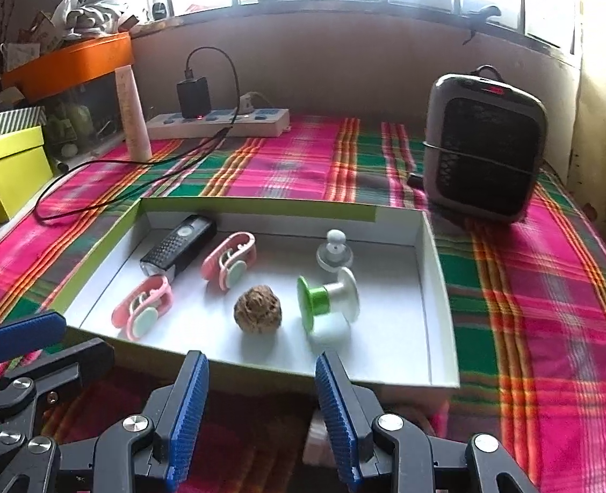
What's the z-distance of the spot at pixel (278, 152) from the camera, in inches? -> I'd say 16.3 inches.
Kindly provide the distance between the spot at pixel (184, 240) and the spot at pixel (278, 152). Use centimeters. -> Close to 22.2 centimeters.
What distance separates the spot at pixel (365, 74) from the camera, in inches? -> It's 21.0 inches away.
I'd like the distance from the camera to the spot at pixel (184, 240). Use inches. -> It's about 9.2 inches away.
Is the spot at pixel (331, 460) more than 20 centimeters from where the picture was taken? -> No
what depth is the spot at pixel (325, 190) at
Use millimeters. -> Somewhere near 333 millimeters.
